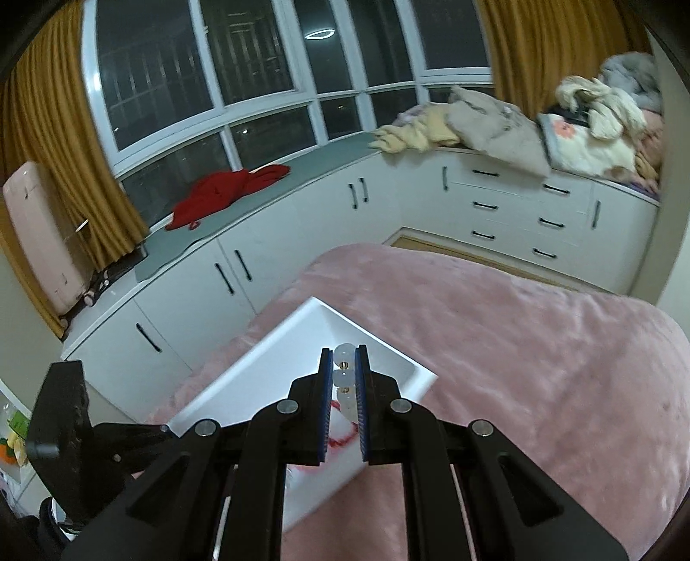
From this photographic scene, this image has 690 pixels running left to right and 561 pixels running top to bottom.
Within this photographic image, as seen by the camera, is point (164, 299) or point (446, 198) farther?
point (446, 198)

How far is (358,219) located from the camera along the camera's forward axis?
50.24 inches

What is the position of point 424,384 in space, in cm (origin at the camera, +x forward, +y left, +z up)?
(22.0, -7.1, -8.8)

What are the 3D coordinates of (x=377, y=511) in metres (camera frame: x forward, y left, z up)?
(0.206, -0.034, -0.241)

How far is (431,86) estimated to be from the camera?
1.362 metres

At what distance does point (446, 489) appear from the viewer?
45 mm

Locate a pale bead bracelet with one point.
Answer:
[344,372]

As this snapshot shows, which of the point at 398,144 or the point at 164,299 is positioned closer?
the point at 164,299

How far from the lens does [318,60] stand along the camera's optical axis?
1.366 m

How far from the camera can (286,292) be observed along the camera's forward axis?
532 millimetres

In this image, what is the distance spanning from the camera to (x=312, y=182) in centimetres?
100.7

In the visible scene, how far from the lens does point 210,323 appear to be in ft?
2.852

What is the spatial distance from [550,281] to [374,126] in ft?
5.650

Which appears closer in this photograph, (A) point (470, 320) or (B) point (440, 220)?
(A) point (470, 320)

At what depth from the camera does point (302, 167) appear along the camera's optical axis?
1.205 metres

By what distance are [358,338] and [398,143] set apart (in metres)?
1.216

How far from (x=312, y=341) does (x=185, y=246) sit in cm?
66.6

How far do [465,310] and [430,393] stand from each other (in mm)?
138
